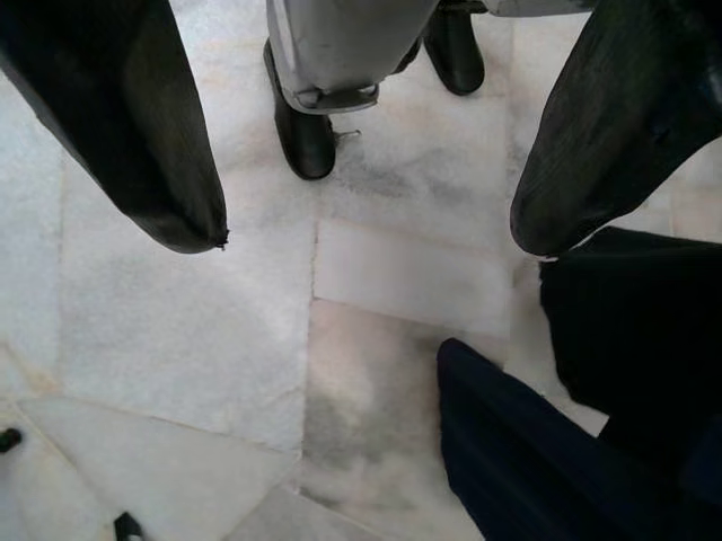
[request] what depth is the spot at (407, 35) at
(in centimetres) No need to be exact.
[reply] Looks like 21 centimetres.
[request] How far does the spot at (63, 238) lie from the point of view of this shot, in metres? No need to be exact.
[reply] The camera is 0.54 metres from the spot at (63, 238).
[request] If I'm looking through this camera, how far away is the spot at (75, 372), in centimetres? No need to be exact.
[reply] The spot at (75, 372) sits about 55 centimetres away.
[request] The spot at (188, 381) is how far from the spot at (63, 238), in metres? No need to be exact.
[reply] Best guess: 0.23 metres.
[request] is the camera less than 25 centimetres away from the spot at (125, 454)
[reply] No.
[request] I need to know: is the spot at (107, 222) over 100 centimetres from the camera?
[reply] No.
